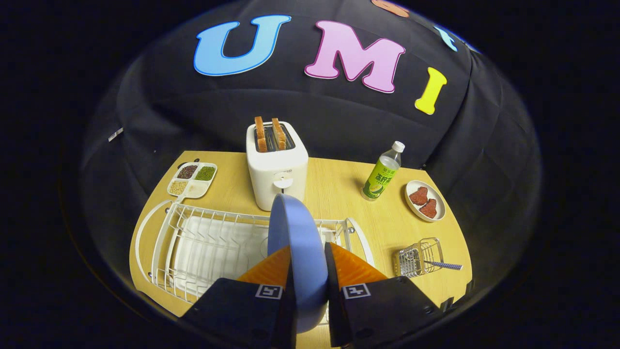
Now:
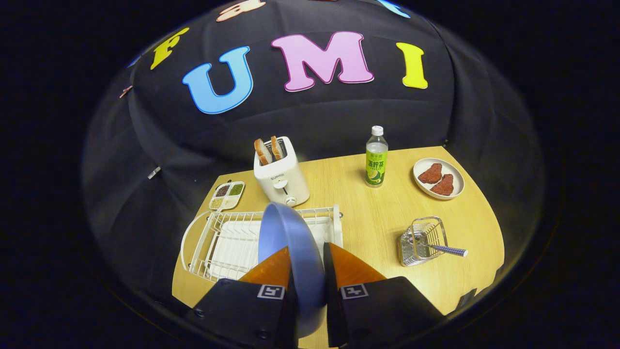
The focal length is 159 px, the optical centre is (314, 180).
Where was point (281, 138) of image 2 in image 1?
[282, 123]
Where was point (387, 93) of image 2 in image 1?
[397, 108]
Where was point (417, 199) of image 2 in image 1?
[407, 218]
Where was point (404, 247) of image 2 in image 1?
[401, 262]
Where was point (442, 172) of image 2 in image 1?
[428, 196]
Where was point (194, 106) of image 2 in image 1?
[191, 62]
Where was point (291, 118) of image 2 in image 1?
[294, 104]
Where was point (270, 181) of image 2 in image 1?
[269, 176]
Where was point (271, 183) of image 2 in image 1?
[269, 178]
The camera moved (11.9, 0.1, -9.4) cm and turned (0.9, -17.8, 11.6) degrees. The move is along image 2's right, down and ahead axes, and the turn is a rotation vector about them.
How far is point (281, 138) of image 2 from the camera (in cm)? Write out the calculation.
Same point in image 1: (282, 123)
Lens distortion: too large to triangulate
Estimated depth ≈ 52.6 cm
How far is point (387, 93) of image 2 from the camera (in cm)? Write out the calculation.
Same point in image 1: (397, 108)
Lens distortion: too large to triangulate
Estimated depth ≈ 51.6 cm
